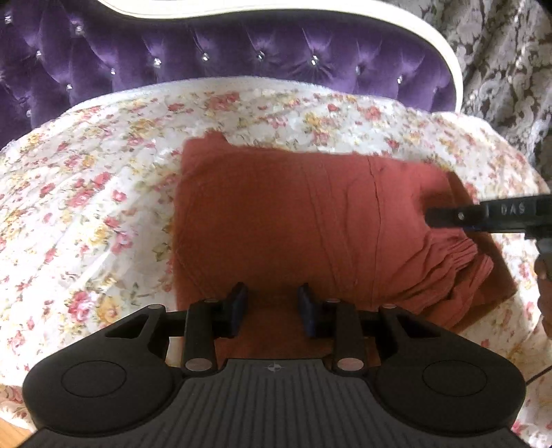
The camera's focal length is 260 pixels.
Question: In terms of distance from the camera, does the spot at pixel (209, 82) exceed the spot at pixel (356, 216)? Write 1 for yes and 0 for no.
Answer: 1

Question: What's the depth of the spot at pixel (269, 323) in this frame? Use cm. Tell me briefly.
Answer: Approximately 14.3 cm.

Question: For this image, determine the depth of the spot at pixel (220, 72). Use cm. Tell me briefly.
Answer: Its depth is about 41.5 cm.

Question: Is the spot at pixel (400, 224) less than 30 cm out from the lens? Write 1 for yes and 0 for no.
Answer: 1

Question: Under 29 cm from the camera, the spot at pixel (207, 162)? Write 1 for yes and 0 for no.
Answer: 1

